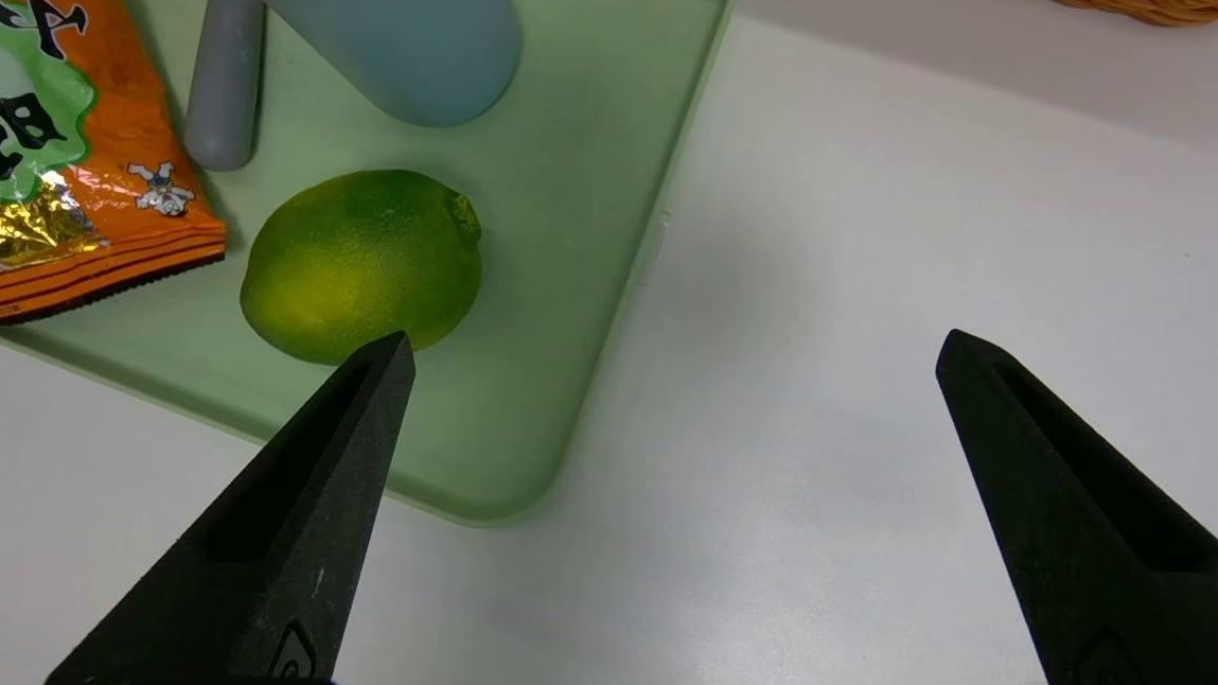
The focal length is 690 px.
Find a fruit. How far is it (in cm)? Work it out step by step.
Pixel: (366, 260)
Endpoints: (242, 287), (476, 244)
Size in the image = sqrt((476 - 242)^2 + (287 - 244)^2) = 238 px
Actual size: about 8.1 cm
Depth = focal length * actual size / size in the image = 690 * 8.1 / 238 = 23.5 cm
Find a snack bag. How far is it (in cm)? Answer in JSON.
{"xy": [78, 217], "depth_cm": 25.6}
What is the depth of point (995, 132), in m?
0.267
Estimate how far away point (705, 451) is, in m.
0.270
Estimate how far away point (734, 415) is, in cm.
27.0
